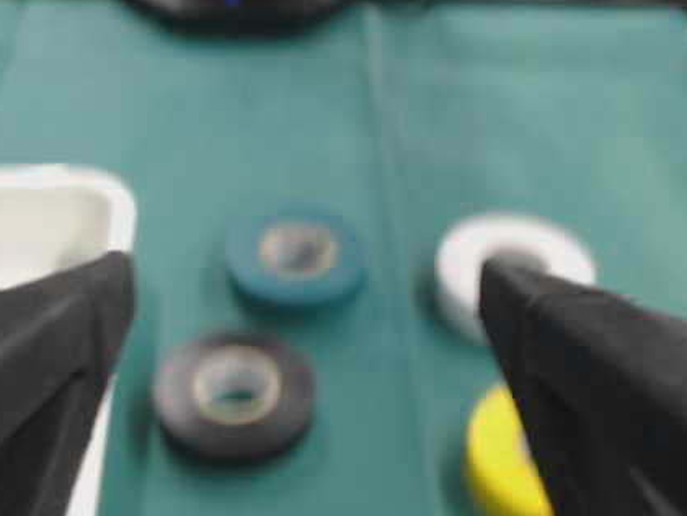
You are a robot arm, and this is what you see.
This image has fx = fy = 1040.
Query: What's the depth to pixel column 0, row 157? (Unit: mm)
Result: 600
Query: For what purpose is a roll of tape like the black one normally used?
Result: Insulating or binding electrical wires
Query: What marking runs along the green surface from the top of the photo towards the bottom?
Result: A faint line or crease
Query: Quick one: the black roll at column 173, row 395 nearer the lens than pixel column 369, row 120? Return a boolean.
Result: true
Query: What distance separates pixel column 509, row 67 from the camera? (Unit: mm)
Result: 728
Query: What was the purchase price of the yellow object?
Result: The photo cannot show its price.
